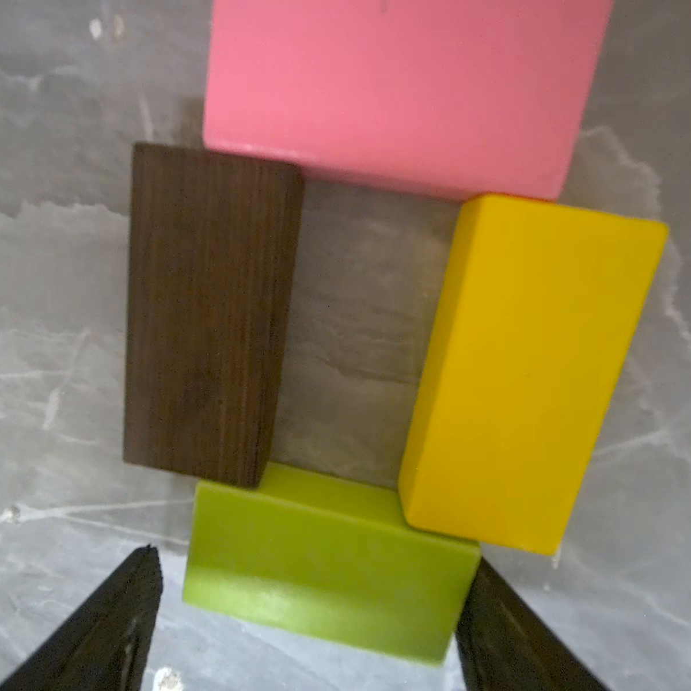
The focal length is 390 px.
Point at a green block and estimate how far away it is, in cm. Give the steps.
Pixel: (323, 575)
Edges: (192, 525), (467, 592)
Span in pixels = √((467 - 192)² + (592 - 525)²) = 283 px
Actual span ≈ 5.5 cm
Distance from the camera = focal length · actual span / span in pixels = 390 · 5.5 / 283 = 7.6 cm
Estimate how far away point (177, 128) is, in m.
0.074
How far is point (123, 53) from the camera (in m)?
0.072
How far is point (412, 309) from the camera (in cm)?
7.4
